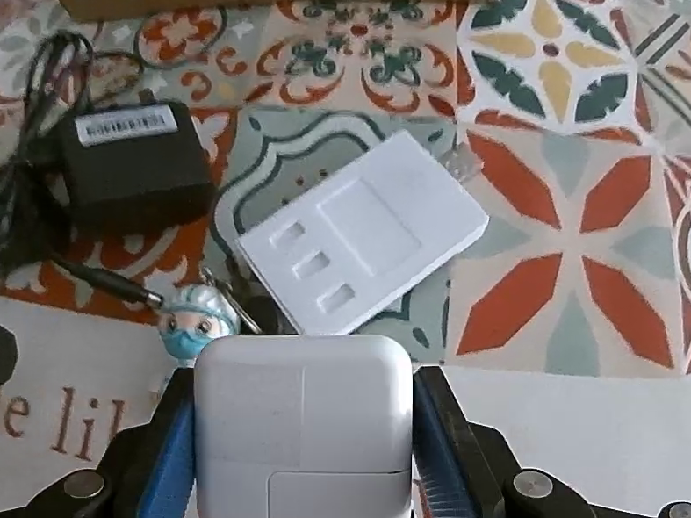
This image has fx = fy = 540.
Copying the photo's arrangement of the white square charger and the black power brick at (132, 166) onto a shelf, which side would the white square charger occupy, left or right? right
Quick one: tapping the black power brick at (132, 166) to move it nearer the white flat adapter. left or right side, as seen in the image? left
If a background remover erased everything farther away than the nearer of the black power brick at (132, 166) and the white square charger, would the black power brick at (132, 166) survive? no
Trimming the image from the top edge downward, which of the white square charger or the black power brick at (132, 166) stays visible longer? the white square charger
